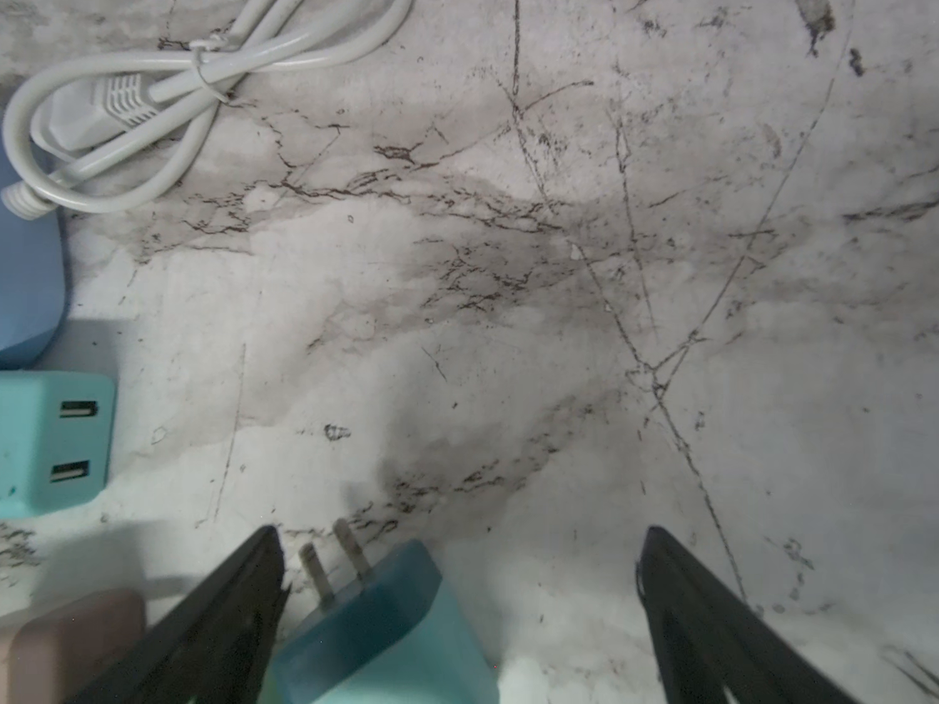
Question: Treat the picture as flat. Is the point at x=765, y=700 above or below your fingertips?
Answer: Below.

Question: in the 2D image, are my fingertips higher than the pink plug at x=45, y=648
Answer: Yes.

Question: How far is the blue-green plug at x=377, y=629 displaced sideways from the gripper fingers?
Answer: Left: 2.0 centimeters.

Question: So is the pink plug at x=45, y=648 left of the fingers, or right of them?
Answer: Left.

